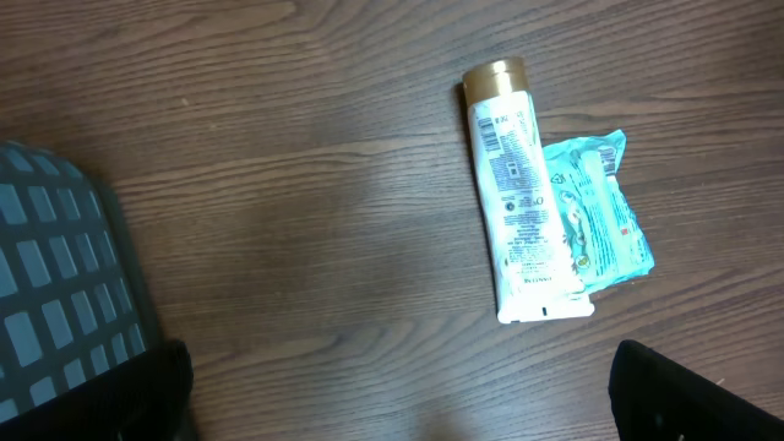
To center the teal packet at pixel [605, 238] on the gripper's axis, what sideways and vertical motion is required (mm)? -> The gripper should go 171 millimeters right and 80 millimeters down.
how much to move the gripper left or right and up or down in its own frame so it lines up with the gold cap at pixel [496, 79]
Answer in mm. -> The in-plane displacement from the gripper axis to the gold cap at pixel [496, 79] amounts to 76 millimeters right and 38 millimeters up.
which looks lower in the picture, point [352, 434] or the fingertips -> In the picture, point [352, 434] appears lower than the fingertips.
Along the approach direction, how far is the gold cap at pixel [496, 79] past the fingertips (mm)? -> 239 millimeters from the fingertips.
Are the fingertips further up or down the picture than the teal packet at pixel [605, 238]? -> The fingertips are further down in the picture.
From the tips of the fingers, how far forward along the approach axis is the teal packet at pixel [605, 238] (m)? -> About 0.210 meters, forward only.
